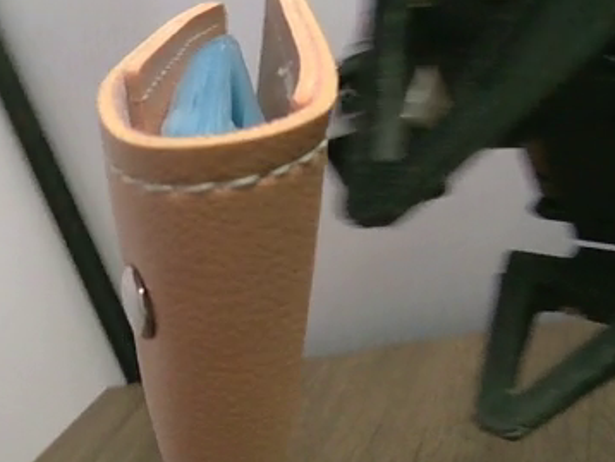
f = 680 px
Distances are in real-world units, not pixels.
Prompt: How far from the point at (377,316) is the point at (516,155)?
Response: 23 centimeters

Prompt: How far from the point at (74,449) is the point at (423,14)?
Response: 68 centimeters

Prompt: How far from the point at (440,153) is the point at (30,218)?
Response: 75 centimeters

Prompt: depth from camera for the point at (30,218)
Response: 80 centimeters

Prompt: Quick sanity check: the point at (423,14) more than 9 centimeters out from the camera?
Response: yes

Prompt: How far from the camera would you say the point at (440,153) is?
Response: 15 centimeters

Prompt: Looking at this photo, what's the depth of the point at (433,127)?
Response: 16 centimeters

